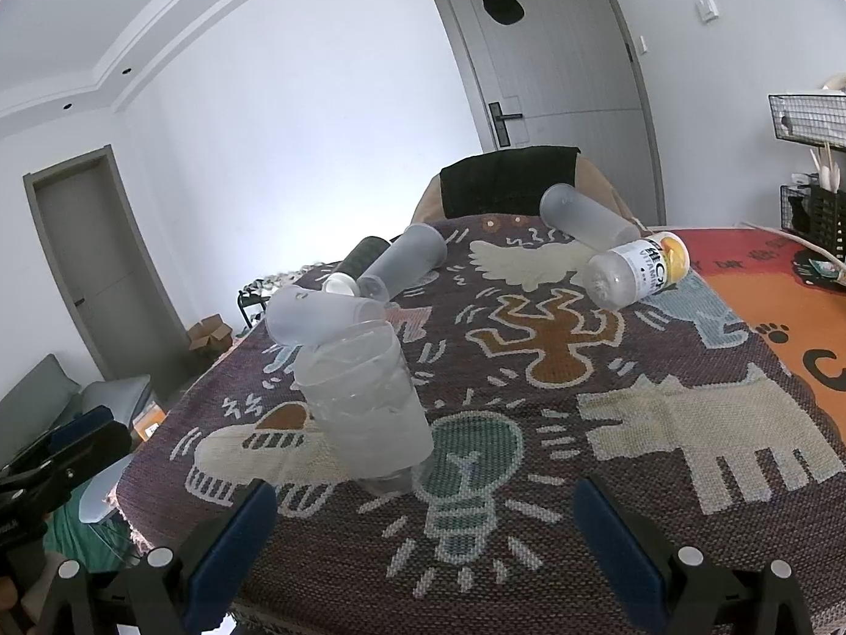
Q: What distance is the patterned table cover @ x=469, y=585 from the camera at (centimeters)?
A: I'd say 17.8cm.
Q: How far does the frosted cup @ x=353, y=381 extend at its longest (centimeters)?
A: It's about 11.5cm long.
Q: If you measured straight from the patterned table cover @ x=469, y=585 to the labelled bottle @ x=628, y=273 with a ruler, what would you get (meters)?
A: Somewhere around 0.318m.
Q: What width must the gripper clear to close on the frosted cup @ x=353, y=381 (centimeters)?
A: 5.9cm
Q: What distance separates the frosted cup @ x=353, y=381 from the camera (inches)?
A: 7.8in, roughly.
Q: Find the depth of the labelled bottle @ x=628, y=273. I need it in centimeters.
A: I'd say 32.8cm.
